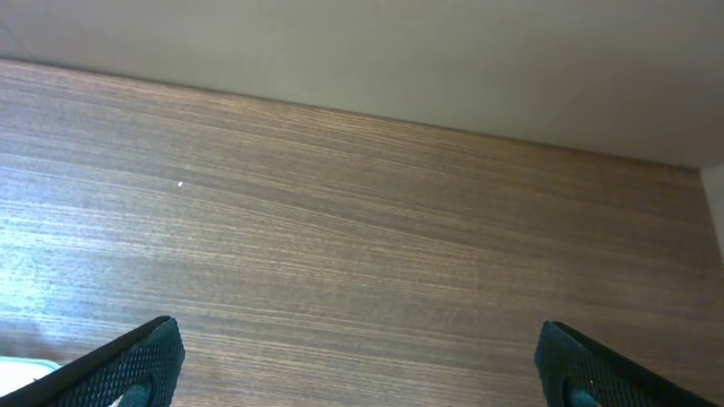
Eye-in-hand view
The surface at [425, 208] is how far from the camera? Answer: 15.1 inches.
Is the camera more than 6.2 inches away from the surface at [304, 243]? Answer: Yes.
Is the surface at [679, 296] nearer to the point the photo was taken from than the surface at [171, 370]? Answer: No.
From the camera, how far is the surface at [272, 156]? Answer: 14.6 inches.
